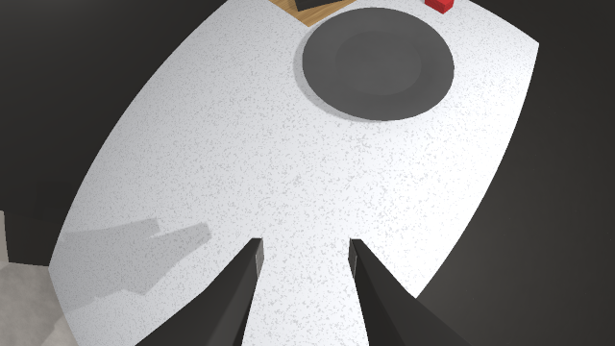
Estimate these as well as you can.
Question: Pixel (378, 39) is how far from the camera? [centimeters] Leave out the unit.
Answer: 41.0

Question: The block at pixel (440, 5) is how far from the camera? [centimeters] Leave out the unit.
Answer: 38.9

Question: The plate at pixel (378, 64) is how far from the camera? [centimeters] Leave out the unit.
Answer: 39.5

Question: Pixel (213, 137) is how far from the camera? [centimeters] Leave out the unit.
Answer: 42.8

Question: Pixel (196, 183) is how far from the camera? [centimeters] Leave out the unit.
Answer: 41.1

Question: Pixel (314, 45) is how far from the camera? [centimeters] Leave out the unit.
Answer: 41.8

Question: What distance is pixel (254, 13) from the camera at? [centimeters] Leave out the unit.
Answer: 51.1

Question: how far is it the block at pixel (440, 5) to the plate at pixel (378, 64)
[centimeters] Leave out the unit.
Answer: 22.4

